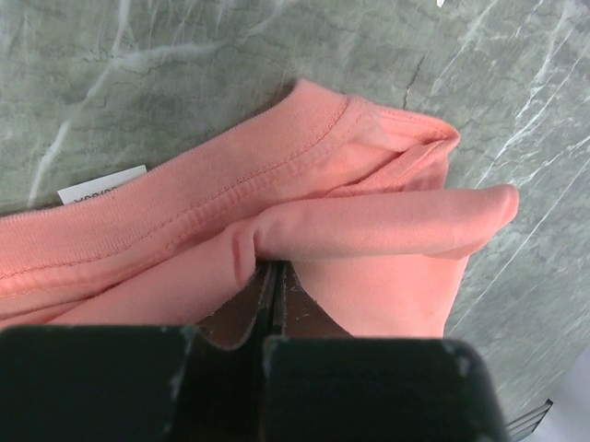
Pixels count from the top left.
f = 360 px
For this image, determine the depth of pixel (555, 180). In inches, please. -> approximately 10.1 inches
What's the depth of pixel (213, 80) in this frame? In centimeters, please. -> approximately 11.2 centimeters
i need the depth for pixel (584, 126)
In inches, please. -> approximately 9.5 inches
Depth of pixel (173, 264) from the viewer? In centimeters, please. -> approximately 12.1 centimeters
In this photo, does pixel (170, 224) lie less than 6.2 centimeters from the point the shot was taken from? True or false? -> false
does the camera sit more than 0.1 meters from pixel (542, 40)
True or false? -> true
